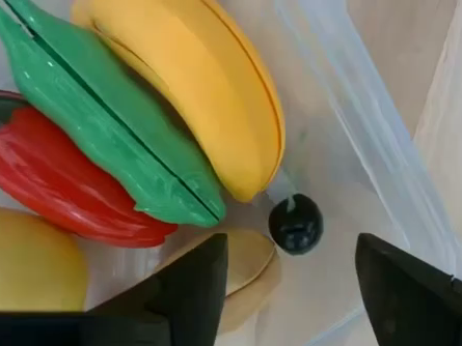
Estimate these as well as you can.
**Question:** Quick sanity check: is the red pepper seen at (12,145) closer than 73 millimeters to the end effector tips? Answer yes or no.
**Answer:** no

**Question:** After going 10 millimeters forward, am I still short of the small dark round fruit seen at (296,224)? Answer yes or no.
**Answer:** yes

